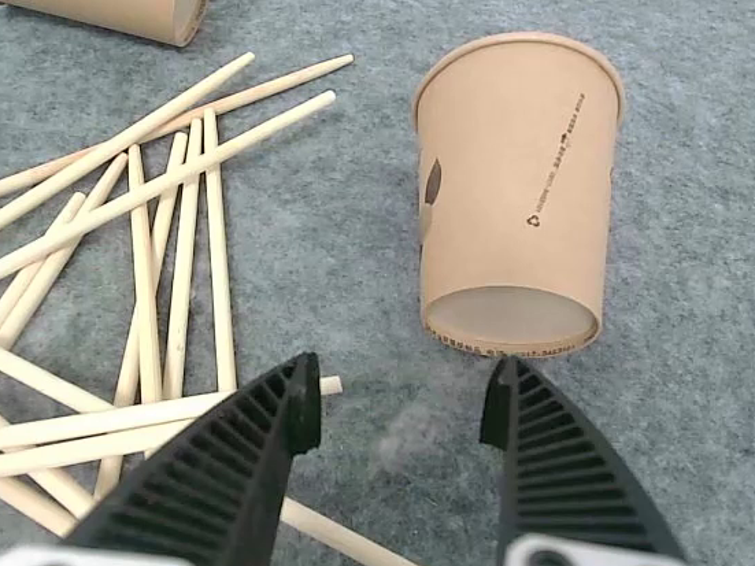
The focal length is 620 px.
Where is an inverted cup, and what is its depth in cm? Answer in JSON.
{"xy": [517, 198], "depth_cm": 16.8}
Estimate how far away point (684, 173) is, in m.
0.254
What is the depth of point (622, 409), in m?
0.198
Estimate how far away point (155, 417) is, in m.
0.169
